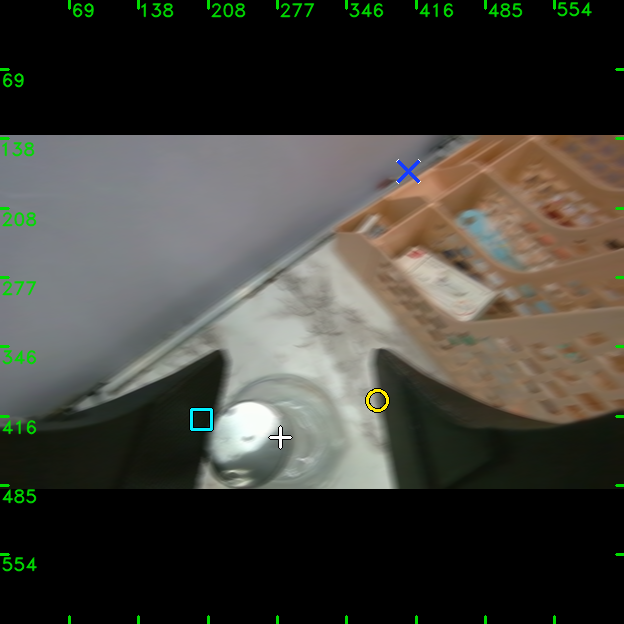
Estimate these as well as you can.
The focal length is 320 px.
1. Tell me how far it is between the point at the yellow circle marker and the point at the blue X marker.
Around 0.367 m.
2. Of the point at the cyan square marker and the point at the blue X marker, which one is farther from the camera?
The point at the blue X marker.
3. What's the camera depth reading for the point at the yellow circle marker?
Around 0.351 m.
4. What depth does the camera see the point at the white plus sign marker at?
Around 0.123 m.
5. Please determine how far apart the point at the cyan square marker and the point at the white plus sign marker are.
Around 0.030 m.
